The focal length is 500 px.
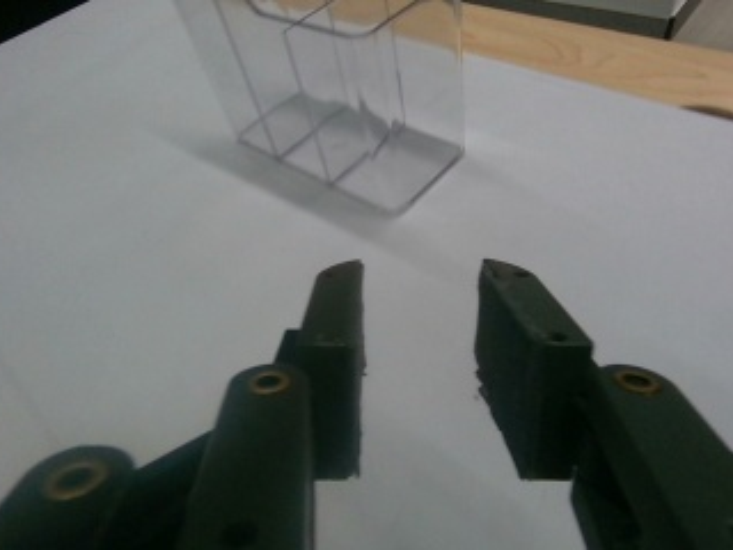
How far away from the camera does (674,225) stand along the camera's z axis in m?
0.202

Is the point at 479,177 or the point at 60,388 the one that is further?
the point at 479,177

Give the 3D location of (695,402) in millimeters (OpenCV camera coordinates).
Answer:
(106, 41, 157)

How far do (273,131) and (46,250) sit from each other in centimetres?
13.4

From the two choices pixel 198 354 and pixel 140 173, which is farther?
pixel 140 173

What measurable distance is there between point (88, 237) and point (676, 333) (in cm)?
27.4

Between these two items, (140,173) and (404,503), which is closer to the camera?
(404,503)

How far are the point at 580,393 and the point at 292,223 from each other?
0.186m

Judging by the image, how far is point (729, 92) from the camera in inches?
10.95

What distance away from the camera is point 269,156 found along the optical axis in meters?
0.278

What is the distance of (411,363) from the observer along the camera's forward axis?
0.600 ft

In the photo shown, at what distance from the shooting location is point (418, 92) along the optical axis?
0.203 m

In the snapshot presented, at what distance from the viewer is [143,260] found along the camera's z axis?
244 mm

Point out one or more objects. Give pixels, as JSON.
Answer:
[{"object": "clear divided container", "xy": [335, 97]}]

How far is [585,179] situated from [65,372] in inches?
9.52

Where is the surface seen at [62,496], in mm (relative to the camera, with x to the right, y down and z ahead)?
(-33, 24, 54)

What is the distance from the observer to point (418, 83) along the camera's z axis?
0.201m

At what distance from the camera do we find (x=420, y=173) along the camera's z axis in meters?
0.230
